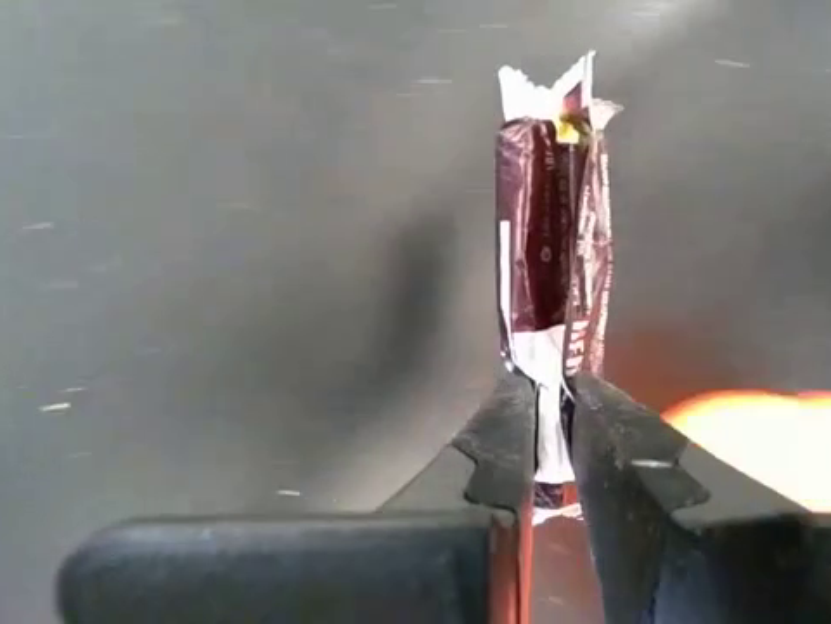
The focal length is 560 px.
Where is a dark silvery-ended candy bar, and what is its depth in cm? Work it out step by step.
Position in the image: (553, 162)
Endpoints: (497, 267), (611, 270)
Span in the image = √((611 - 497)² + (270 - 267)²) = 114 px
Real span ≈ 2.4 cm
Depth = focal length · real span / span in the image = 560 · 2.4 / 114 = 11.8 cm
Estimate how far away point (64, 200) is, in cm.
14.9
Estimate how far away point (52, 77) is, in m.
0.15
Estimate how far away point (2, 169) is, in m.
0.14
